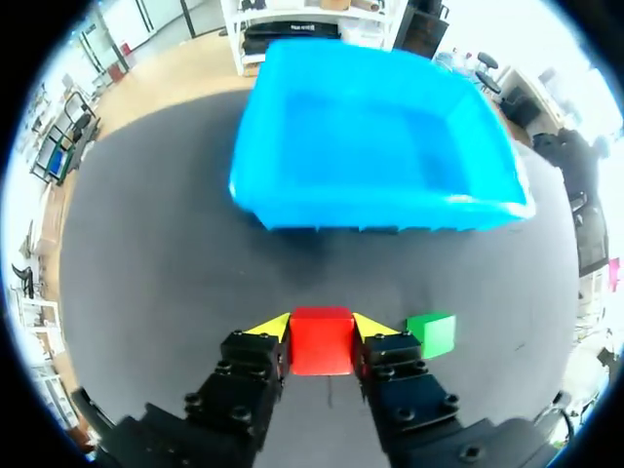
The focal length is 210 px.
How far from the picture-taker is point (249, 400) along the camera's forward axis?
0.047 m

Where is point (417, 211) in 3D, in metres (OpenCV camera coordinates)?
(0.059, -0.017, 0.114)

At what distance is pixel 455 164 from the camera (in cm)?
18.4

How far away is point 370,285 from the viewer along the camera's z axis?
15.4 centimetres

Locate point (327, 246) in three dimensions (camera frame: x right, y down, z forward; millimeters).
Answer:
(5, 6, 159)

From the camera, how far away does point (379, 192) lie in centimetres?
9.2

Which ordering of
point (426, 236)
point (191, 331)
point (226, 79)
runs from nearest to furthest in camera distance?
1. point (191, 331)
2. point (426, 236)
3. point (226, 79)

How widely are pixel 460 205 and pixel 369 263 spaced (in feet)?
0.276

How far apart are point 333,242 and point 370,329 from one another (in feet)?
0.271

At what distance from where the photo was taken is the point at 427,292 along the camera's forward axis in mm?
155

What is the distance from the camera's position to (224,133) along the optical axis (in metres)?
0.178

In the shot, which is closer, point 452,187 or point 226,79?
point 452,187

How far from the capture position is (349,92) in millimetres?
177

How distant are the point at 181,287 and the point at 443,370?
0.248 m

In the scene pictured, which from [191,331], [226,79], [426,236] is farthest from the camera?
[226,79]

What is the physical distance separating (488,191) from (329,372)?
21.2 cm

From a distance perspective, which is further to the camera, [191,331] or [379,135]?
[379,135]

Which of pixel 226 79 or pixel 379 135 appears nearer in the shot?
pixel 379 135

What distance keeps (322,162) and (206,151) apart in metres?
0.121

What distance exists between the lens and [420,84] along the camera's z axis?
0.155 m

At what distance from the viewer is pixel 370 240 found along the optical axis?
0.530 ft

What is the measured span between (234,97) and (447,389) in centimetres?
40.5

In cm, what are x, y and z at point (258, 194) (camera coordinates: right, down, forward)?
(-2.9, -2.0, 9.0)
